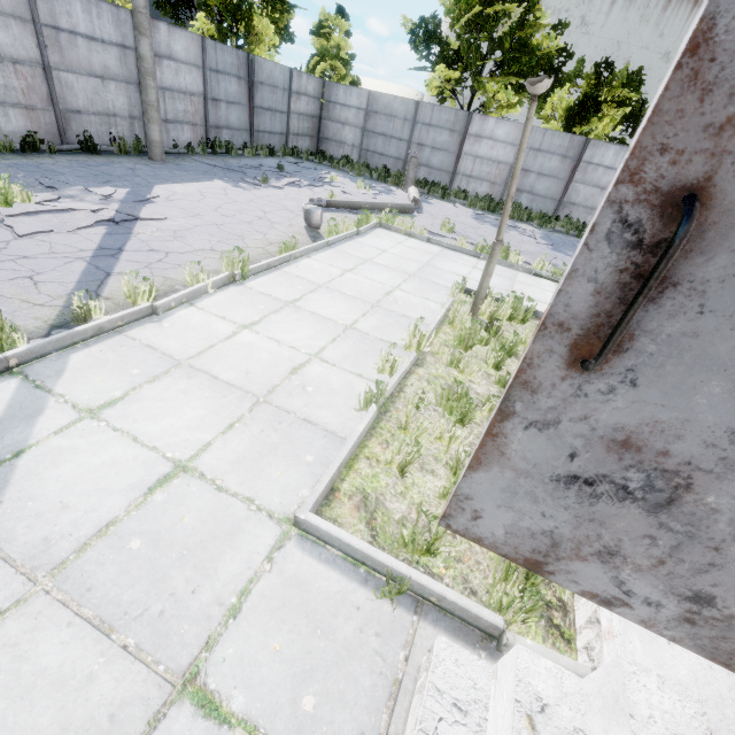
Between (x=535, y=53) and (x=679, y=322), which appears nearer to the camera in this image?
(x=679, y=322)

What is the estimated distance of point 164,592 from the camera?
7.08 feet

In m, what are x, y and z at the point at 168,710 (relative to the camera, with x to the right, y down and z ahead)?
(-0.96, 1.64, 1.76)

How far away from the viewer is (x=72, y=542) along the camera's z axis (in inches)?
89.7

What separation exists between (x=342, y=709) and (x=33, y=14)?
606 inches

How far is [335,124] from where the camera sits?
2173cm

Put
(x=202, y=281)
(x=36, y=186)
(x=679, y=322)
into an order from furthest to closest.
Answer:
(x=36, y=186), (x=202, y=281), (x=679, y=322)

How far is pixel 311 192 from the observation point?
1277cm

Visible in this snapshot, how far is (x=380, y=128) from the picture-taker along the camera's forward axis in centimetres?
2080

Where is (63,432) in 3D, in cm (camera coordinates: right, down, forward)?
(-241, 51, 291)

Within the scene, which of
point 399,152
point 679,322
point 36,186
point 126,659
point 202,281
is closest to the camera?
point 679,322

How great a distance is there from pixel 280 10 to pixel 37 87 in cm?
1409

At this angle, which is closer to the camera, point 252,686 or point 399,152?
point 252,686

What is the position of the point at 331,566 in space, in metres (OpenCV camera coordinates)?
(-0.24, 1.34, 2.46)

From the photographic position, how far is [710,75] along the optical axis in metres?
0.67

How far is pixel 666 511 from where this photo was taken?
1.08 metres

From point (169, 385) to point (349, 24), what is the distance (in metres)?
26.1

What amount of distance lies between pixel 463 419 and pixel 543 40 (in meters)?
25.8

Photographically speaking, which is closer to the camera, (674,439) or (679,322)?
(679,322)

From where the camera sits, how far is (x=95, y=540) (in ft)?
7.59

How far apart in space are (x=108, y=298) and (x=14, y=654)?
3.96m

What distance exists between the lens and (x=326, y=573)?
95.3 inches

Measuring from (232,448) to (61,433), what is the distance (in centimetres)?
130
